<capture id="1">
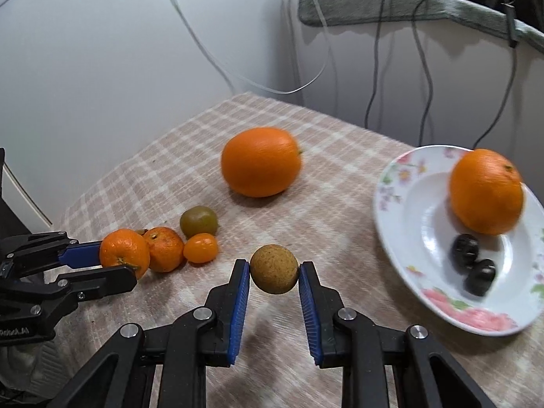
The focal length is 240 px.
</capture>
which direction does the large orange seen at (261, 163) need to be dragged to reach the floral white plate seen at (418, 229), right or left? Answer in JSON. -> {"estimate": "right"}
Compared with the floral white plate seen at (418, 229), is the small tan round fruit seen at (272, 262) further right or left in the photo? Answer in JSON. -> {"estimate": "left"}
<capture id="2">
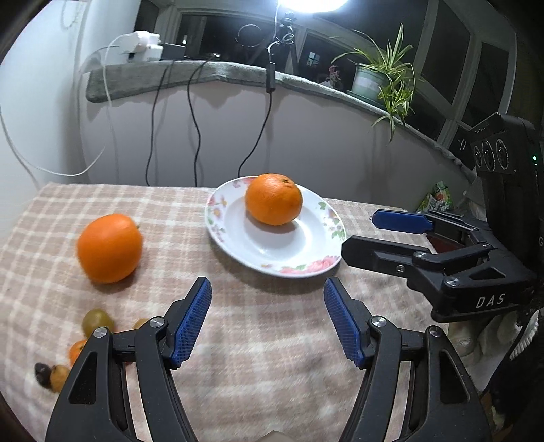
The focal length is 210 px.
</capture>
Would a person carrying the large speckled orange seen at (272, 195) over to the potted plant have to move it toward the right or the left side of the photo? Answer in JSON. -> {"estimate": "right"}
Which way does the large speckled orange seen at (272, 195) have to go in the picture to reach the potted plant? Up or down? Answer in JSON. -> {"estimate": "up"}
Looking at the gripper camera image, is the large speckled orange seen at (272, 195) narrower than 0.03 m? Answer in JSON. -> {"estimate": false}
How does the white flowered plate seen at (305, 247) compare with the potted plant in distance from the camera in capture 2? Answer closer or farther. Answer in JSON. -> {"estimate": "closer"}
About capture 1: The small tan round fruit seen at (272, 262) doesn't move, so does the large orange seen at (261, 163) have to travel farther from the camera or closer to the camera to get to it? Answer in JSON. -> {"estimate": "closer"}
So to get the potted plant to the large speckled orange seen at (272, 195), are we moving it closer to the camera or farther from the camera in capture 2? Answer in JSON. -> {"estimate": "closer"}
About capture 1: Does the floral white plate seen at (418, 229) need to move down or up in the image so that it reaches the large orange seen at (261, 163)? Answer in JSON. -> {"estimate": "up"}
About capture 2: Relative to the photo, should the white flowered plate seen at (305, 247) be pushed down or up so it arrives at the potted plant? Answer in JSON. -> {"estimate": "up"}
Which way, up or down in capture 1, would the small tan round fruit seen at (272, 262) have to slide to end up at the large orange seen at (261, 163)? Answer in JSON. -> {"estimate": "up"}
